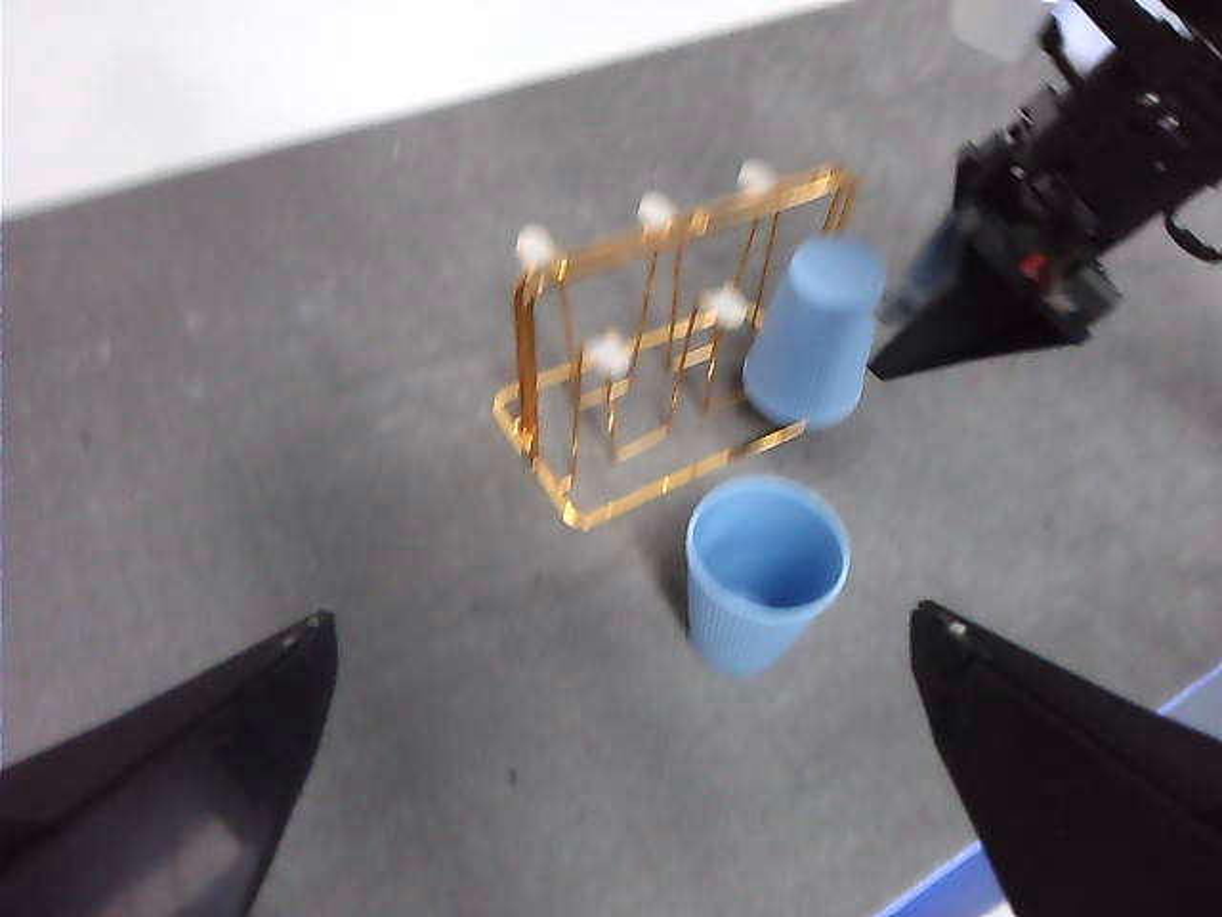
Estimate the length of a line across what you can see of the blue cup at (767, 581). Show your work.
Physical span ≈ 11.1 cm
Edge pixels: (767, 476), (767, 665)
Apparent span = 665 − 476 = 189 px
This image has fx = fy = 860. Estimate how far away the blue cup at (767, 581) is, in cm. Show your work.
Distance = focal length × physical span / apparent span = 860 × 11.1 / 189 = 50.5 cm
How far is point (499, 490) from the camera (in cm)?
58.7
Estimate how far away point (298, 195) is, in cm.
75.6
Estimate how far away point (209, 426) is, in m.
0.603
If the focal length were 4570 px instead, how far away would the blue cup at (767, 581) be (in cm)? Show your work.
Distance = focal length × physical span / apparent span = 4570 × 11.1 / 189 = 268.4 cm
